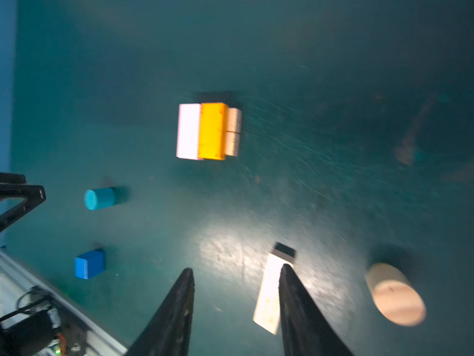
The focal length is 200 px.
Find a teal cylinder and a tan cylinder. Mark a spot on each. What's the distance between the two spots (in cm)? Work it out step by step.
Teal cylinder: at (99, 198), depth ≈ 30.9 cm
Tan cylinder: at (398, 300), depth ≈ 15.0 cm
Gap across the image ≈ 33.3 cm
Depth gap = 30.9 − 15.0 = 15.9 cm
Total distance = √(gap across the image² + depth gap²) = √(33.3² + 15.9²) = 36.9 cm
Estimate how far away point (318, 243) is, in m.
0.20
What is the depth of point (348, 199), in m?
0.19
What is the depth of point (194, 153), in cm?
23.0
